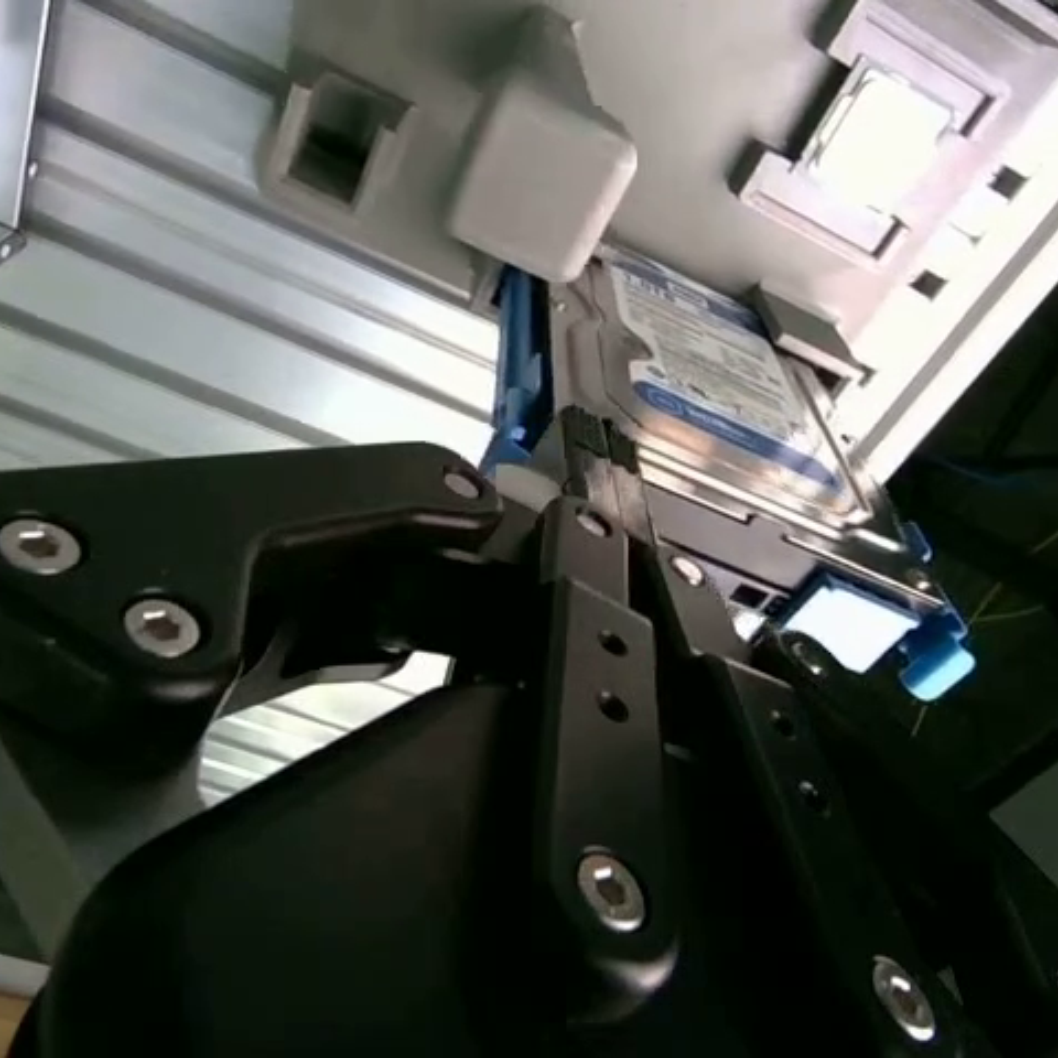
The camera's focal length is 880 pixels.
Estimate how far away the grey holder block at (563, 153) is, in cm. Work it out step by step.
Physical span ≈ 2.8 cm
Edge pixels: (482, 113), (627, 186)
Apparent span = √((627 − 482)² + (186 − 113)²) = 162 px
Depth = focal length × physical span / apparent span = 880 × 2.8 / 162 = 15.2 cm
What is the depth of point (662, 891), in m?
0.067
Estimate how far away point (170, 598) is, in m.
0.075
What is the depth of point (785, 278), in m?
0.303
